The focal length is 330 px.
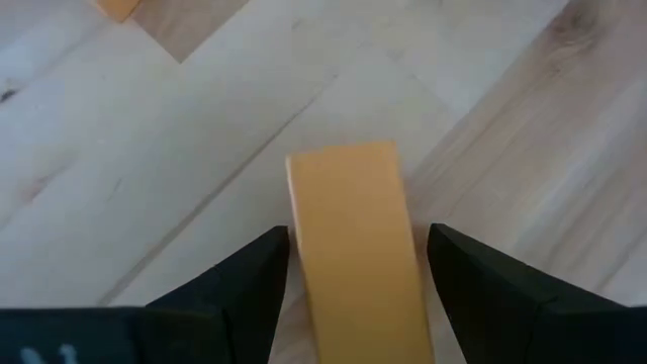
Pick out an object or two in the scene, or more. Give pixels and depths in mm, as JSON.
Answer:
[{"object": "orange block", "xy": [349, 233], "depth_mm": 89}]

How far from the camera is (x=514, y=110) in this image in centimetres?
12.0

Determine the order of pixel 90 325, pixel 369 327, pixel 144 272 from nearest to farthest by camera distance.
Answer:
1. pixel 90 325
2. pixel 369 327
3. pixel 144 272

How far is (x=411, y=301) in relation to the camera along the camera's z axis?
87mm

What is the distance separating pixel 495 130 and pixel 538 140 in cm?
1.6

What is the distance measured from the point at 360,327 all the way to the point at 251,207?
52 mm

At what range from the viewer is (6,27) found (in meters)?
0.113

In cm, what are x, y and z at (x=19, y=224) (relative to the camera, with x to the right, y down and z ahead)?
(-10.1, 1.3, 10.6)

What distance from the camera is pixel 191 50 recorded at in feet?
0.381

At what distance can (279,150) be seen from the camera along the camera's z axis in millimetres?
114

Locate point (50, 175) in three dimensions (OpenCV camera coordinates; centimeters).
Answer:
(-9.3, -0.3, 10.8)

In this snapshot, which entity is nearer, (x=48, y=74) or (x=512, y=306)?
(x=512, y=306)

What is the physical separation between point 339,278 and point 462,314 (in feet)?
0.107

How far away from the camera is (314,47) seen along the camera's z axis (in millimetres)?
119

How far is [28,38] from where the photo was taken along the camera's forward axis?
113 mm

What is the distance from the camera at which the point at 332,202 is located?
0.090 m

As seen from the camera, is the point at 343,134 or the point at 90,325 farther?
the point at 343,134

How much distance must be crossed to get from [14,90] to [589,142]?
0.674ft
